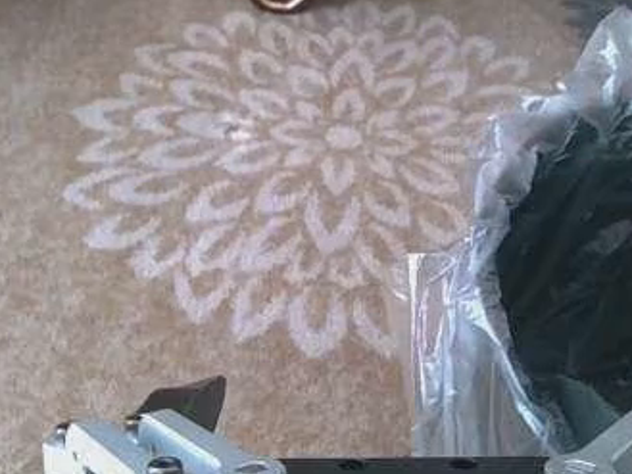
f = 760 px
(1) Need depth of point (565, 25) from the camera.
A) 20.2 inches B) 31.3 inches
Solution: B) 31.3 inches
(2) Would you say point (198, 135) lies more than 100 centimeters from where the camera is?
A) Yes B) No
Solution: B) No
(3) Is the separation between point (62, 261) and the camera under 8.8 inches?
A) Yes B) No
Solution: B) No
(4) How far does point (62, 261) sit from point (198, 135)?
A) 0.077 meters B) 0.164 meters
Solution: B) 0.164 meters
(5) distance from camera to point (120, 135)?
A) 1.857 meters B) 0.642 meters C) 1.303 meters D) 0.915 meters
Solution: B) 0.642 meters
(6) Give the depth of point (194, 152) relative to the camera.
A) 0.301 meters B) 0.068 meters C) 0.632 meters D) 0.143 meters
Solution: C) 0.632 meters
